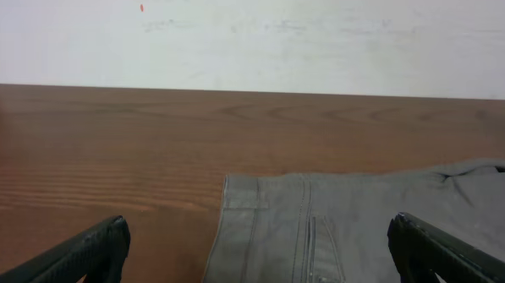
> Sideways move to line up with the grey garment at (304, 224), please. In cm, please.
4.9 cm right
> How much further along its pointing direction must the tool tip go to reach the level of the grey garment in cm?
15.7 cm
